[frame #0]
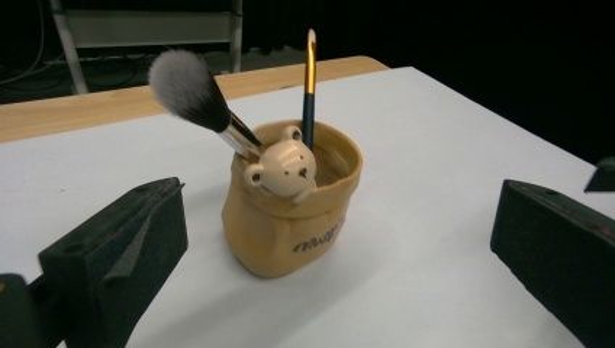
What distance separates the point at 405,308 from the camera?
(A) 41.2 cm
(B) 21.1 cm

B

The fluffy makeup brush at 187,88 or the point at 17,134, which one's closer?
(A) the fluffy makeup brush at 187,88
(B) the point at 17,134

A

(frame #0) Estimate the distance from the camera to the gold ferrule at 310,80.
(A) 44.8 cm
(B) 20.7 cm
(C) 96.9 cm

B

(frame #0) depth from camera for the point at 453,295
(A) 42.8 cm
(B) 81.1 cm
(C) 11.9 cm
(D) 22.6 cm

D

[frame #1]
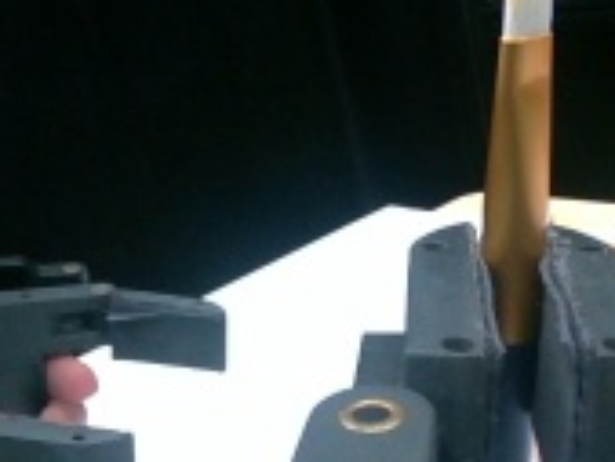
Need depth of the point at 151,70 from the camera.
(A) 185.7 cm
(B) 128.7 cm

B

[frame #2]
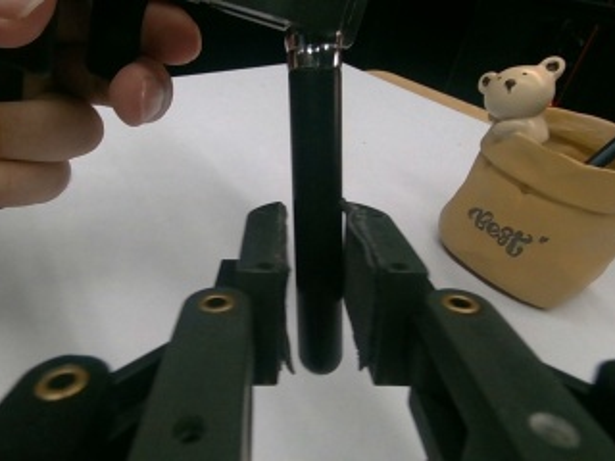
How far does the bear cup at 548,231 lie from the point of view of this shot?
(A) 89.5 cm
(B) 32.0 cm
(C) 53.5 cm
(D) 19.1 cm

D

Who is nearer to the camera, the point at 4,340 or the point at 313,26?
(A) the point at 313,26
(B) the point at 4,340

A

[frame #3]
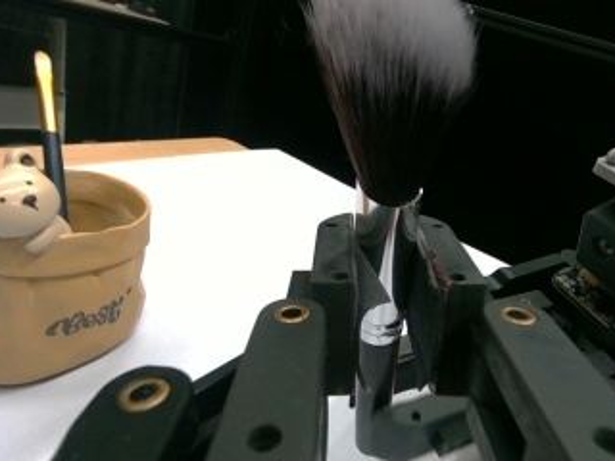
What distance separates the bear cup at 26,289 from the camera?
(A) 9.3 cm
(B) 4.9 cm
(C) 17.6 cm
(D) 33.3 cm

C

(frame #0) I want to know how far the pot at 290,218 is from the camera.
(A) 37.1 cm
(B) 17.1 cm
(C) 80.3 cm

B

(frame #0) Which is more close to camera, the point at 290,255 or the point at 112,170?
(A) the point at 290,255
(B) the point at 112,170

A

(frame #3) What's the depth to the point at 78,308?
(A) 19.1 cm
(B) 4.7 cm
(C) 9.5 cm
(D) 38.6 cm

A

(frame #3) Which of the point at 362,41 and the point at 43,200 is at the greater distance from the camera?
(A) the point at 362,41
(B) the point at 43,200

B

